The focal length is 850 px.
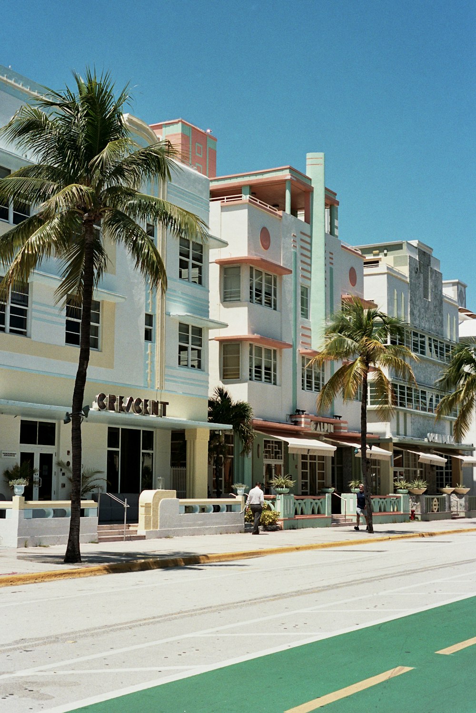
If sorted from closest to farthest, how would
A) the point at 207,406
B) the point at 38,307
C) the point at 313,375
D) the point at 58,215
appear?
the point at 58,215 < the point at 38,307 < the point at 207,406 < the point at 313,375

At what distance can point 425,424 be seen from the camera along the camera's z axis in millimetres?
53656

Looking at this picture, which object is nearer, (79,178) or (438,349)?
(79,178)

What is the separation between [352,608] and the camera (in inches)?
458

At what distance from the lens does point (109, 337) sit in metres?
28.4

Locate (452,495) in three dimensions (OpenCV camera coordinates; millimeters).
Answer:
(11975, 7758, 47500)

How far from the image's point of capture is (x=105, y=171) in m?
19.0

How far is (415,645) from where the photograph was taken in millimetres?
8781

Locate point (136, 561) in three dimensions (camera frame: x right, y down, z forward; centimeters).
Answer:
(-221, 446, 1853)

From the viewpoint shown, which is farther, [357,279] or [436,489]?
[436,489]

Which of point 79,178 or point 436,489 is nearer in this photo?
point 79,178

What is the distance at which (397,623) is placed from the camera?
402 inches

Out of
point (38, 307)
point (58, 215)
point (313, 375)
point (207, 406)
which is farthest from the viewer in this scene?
point (313, 375)

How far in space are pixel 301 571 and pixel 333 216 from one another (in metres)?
29.7

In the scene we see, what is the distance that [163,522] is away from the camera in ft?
86.0

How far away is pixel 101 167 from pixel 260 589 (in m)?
9.71

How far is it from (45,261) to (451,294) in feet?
149

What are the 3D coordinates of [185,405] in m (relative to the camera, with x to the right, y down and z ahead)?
(-1.96, 1.83, 31.75)

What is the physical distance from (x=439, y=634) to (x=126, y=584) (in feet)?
24.1

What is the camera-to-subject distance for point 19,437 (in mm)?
25141

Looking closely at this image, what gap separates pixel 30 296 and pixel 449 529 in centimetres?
1966

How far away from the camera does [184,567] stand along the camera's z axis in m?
19.1

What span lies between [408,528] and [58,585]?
75.0ft
